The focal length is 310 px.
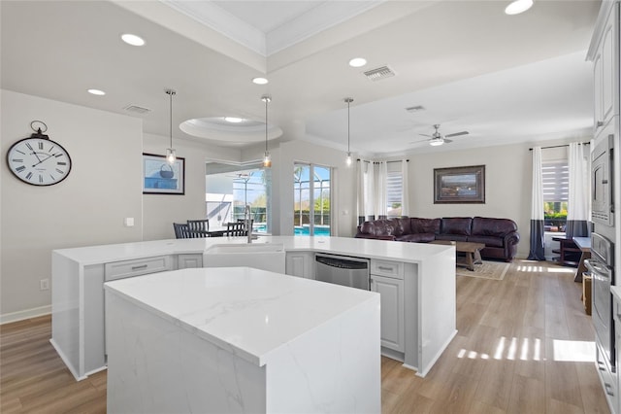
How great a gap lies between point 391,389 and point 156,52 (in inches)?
119

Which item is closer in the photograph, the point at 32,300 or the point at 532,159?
the point at 32,300

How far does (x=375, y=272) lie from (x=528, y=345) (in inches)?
60.7

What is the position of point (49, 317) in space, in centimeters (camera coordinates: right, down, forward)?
(-290, 122, 340)

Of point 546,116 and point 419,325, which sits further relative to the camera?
point 546,116

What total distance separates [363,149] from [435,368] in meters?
6.45

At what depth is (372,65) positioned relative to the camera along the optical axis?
8.68ft

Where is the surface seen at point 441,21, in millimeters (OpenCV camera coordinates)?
(869, -1222, 2021)

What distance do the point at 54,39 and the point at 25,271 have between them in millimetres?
2560

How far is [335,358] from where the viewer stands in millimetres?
1002

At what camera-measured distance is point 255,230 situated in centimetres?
670

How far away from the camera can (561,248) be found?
233 inches

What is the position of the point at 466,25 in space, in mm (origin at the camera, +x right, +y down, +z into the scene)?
(1050, -1221, 2062)

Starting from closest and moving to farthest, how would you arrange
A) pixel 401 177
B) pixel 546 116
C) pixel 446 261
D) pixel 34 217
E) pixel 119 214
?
1. pixel 446 261
2. pixel 34 217
3. pixel 119 214
4. pixel 546 116
5. pixel 401 177

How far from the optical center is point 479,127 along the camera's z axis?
5914 mm

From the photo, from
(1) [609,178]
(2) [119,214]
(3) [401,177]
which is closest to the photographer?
(1) [609,178]

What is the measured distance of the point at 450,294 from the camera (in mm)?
2730

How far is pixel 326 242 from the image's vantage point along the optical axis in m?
3.12

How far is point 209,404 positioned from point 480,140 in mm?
7661

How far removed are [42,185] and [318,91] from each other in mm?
3248

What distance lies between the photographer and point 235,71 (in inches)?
109

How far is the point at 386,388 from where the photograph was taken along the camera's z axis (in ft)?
6.74

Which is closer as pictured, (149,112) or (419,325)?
(419,325)
